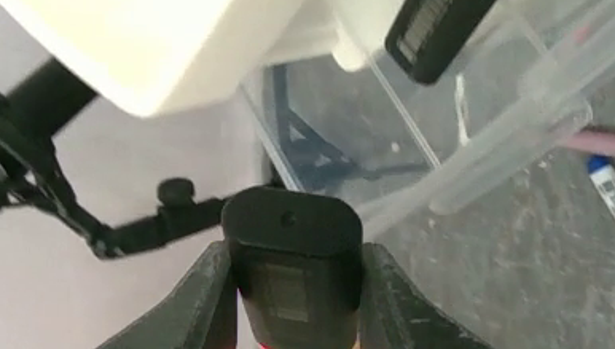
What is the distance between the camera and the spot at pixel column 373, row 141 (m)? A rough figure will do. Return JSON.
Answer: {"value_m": 0.48}
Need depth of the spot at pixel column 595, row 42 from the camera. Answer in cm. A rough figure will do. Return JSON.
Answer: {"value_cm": 16}
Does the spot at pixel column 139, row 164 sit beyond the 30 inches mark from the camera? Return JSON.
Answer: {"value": false}
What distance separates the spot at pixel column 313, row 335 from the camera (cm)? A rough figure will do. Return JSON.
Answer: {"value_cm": 15}
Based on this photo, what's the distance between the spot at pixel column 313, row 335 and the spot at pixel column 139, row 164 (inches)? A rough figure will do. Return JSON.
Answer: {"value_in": 17}
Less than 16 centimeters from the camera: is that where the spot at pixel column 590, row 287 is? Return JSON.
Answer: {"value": false}
